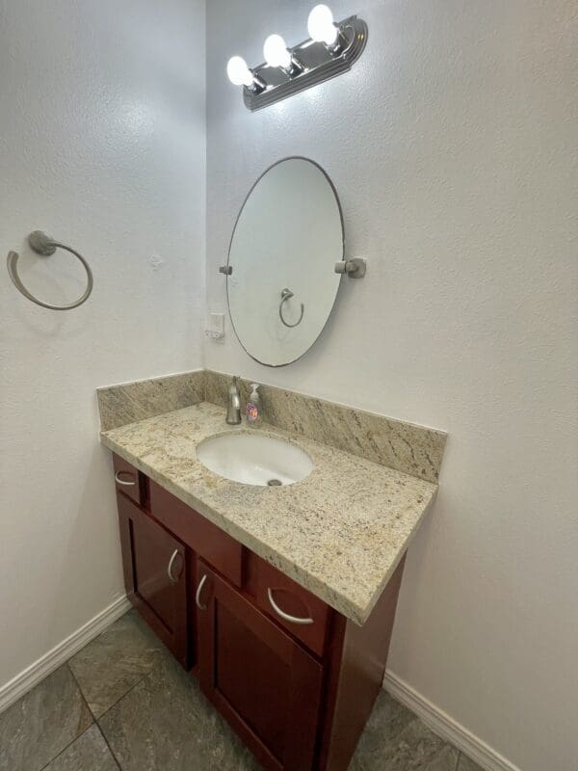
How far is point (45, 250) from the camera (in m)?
0.842
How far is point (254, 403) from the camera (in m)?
1.155
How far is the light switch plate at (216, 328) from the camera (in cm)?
130.4
